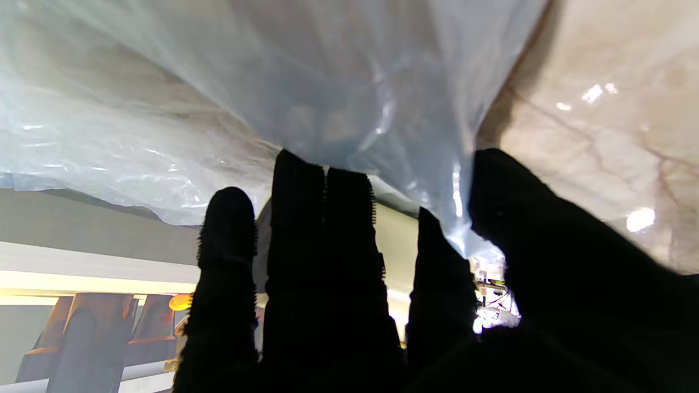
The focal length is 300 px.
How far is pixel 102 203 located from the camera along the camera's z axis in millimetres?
439

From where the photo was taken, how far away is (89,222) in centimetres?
42.1

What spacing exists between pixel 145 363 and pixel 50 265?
205 mm

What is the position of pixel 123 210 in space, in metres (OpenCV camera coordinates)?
(-0.350, 0.023, 0.463)

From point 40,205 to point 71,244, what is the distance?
2.43 inches

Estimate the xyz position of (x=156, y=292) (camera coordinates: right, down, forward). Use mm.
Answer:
(-319, 161, 494)

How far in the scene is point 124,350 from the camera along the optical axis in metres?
0.44

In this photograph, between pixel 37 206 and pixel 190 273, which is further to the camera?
pixel 190 273

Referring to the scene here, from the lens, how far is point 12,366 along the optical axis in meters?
0.34

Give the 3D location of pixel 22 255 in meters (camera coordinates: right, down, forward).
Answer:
(-0.396, 0.072, 0.355)

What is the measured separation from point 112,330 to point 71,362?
0.180ft

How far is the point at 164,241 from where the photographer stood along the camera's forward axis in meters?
0.52

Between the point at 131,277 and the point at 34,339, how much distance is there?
0.414 feet

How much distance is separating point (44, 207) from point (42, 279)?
9.2 cm

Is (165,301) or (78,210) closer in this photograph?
(78,210)

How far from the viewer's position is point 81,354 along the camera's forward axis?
0.40 m

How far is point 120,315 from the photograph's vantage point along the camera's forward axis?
44.3cm

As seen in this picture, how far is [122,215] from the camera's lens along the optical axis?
18.08 inches

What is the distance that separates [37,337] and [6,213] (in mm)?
156

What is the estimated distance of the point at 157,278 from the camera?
1.637 ft
